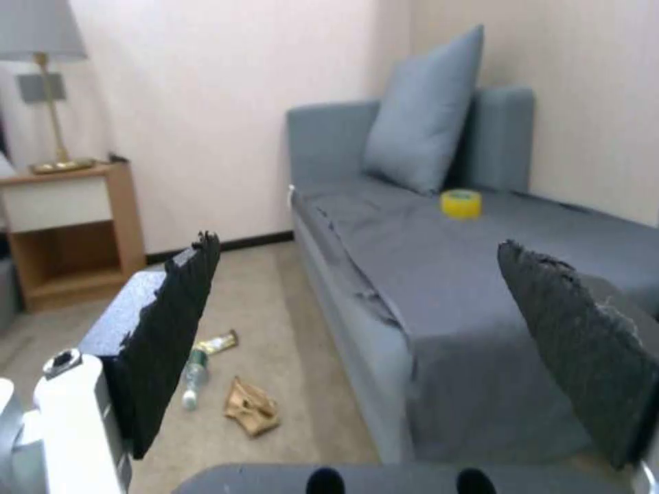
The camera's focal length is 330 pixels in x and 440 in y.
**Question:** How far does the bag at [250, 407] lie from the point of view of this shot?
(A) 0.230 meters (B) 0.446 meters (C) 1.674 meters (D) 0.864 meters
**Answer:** (D) 0.864 meters

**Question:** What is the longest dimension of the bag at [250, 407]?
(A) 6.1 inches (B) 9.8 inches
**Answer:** (A) 6.1 inches

